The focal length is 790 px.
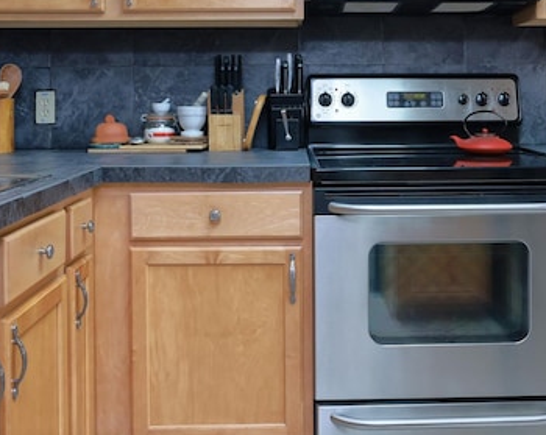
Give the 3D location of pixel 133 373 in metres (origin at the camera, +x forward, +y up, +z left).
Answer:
(2.06, -0.41, 0.37)

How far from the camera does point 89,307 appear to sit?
197cm

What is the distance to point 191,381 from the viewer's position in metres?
2.08

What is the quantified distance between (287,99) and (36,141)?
34.1 inches

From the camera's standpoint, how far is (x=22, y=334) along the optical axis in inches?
54.6

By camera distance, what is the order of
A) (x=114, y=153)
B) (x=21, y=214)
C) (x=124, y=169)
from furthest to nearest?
1. (x=114, y=153)
2. (x=124, y=169)
3. (x=21, y=214)

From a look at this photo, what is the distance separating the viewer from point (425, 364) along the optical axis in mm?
2104

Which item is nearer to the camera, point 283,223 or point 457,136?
point 283,223

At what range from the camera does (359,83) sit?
2608 mm

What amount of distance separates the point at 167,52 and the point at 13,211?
1.45 meters

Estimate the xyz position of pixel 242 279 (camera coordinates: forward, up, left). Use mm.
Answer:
(2063, -163, 80)

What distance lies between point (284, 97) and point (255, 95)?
0.63ft

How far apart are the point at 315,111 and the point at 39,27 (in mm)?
952

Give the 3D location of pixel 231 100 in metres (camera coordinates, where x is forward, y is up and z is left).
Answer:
(2.54, 0.38, 0.13)

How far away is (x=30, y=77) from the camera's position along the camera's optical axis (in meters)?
2.62

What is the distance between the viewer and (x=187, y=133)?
8.42 feet

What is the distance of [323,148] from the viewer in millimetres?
2564

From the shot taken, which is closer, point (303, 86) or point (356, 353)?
point (356, 353)

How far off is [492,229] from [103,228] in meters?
0.99

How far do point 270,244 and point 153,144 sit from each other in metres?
0.62

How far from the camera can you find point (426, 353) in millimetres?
2100

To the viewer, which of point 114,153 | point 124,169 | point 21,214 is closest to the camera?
point 21,214

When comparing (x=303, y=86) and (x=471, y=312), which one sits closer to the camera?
(x=471, y=312)
